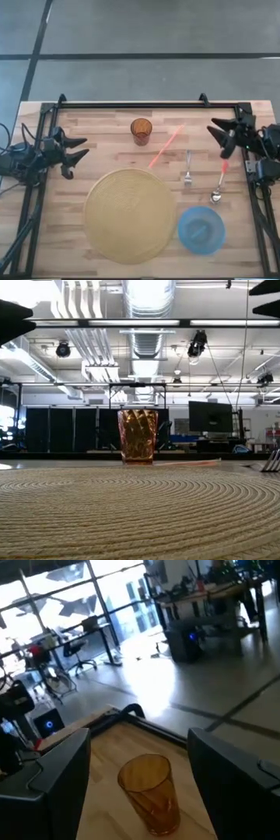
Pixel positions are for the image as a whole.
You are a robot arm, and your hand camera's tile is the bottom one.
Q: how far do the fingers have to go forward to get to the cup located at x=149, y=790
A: Roughly 0.204 metres ahead of the tips.
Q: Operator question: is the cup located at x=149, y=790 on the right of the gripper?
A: yes
